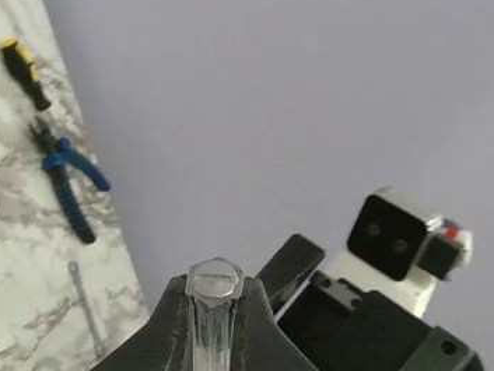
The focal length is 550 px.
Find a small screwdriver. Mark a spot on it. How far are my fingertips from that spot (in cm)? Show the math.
Where the fingertips would meet: pixel (219, 290), depth ≈ 14.9 cm
Small screwdriver: pixel (17, 59), depth ≈ 59.0 cm
Ahead = object depth − fingertip depth = 59.0 − 14.9 = 44.1 cm
Right of the fingertips ≈ -23.9 cm
Down from the fingertips ≈ -19.4 cm
Total distance = √(ahead² + right² + down²) = √(44.1² + (-23.9)² + (-19.4)²) = 53.8 cm
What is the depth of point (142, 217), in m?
0.77
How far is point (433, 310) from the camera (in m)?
0.71
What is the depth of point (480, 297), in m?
0.69
